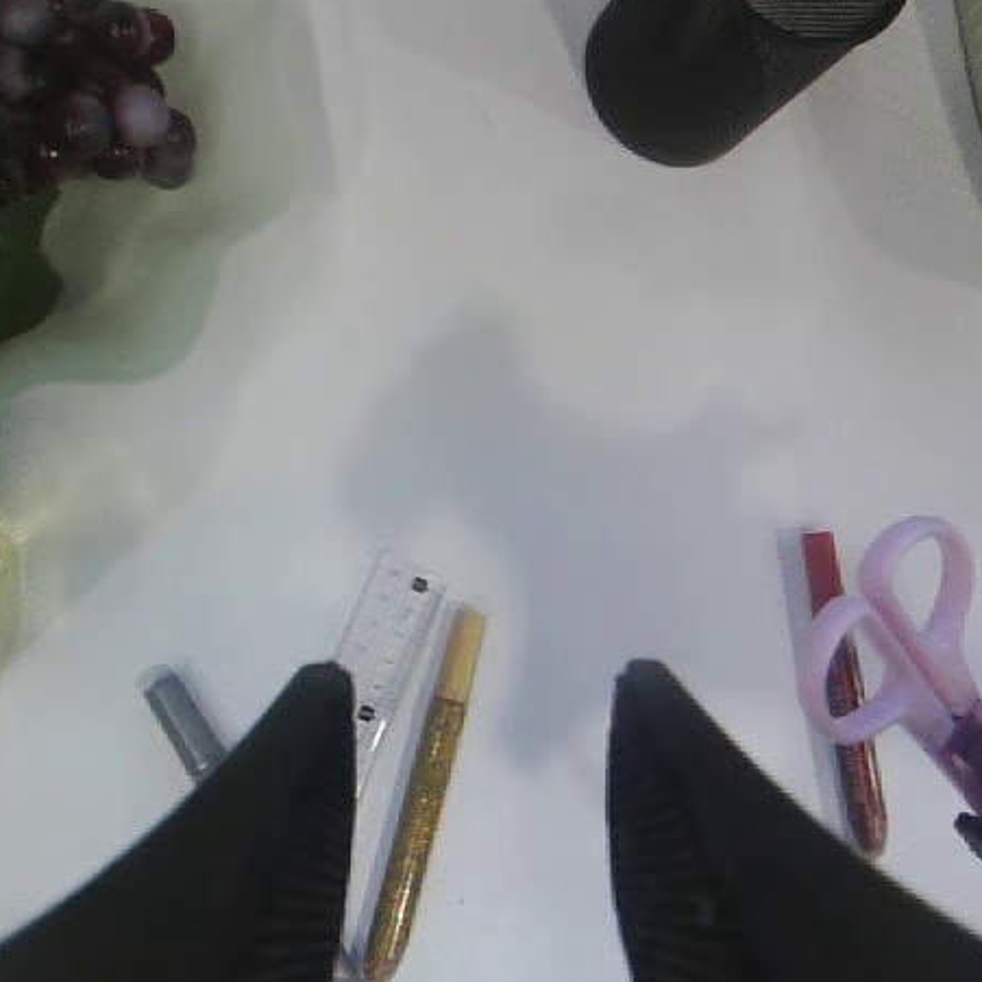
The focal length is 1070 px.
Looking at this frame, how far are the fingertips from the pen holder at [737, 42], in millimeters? 308 mm.
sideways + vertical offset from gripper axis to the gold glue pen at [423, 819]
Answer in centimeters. Left: 1.9 cm; down: 18.3 cm.
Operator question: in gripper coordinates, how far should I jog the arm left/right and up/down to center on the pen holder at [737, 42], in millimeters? Right: 87 mm; up: 72 mm.
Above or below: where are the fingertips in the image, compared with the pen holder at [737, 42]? Below.
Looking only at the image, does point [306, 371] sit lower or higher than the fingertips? Higher.
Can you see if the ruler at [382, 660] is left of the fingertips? Yes.
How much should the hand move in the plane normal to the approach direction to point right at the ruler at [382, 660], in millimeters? Left: 34 mm; down: 136 mm.
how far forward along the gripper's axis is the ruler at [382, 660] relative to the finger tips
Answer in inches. 9.2 in.
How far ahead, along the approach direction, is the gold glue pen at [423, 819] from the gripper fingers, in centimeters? 20.6 cm.
